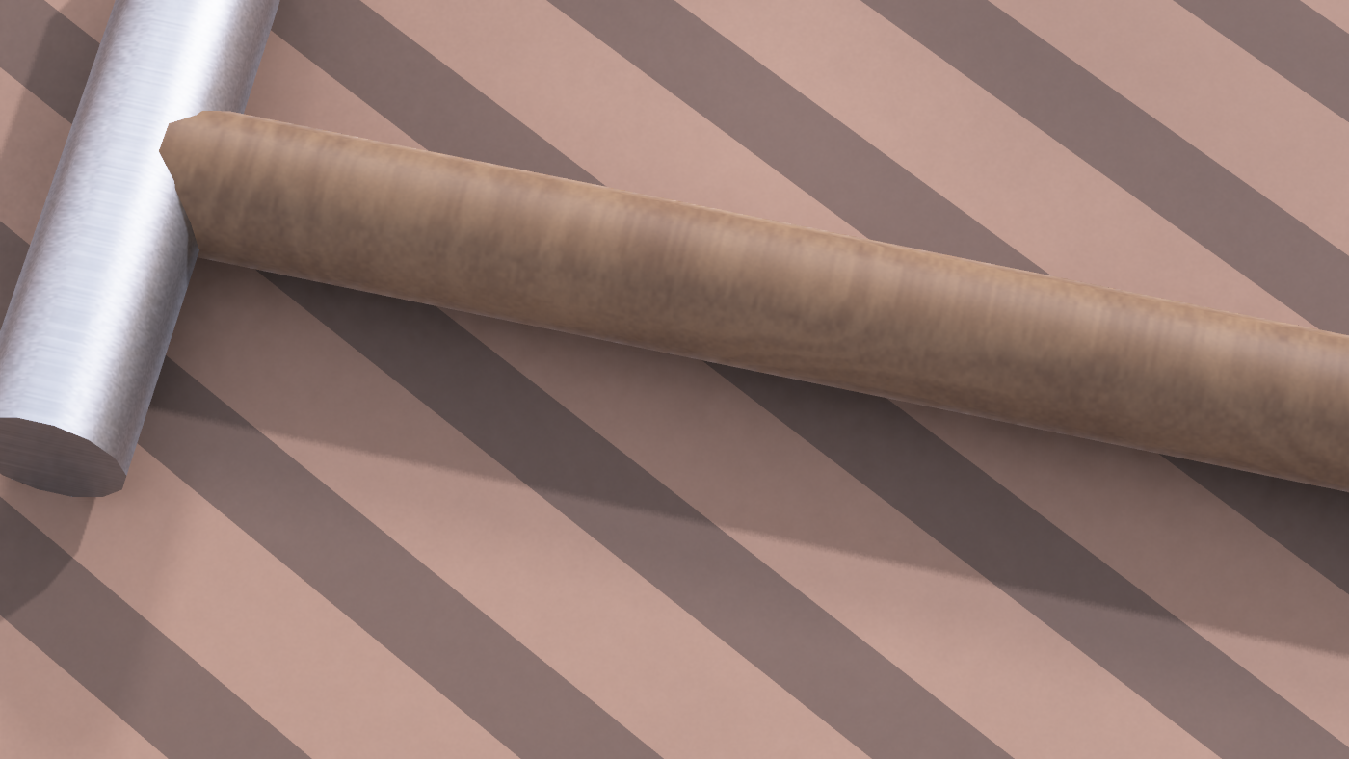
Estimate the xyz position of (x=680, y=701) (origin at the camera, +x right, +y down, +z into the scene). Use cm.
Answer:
(0.1, 5.1, 58.2)

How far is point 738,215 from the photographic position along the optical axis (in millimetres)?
600

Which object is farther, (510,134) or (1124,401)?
(510,134)

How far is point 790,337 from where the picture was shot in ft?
1.936

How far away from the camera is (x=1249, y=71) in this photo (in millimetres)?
638

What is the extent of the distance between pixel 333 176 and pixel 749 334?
0.073 m

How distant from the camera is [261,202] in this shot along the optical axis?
0.596m

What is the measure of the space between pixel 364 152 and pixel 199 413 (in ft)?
0.168

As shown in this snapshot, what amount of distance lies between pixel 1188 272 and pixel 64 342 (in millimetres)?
189

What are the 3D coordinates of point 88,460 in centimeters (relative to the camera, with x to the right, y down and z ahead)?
(-9.4, 1.3, 58.3)

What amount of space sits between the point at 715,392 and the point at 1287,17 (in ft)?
0.414

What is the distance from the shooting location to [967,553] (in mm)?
595

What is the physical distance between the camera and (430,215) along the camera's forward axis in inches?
23.38

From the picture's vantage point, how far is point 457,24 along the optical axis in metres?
0.640

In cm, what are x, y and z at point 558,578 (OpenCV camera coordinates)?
(-1.9, 3.2, 59.2)

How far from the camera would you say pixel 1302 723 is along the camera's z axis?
1.911 feet

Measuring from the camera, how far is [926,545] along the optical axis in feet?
1.954

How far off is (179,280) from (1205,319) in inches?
6.57

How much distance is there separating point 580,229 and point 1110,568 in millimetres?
102
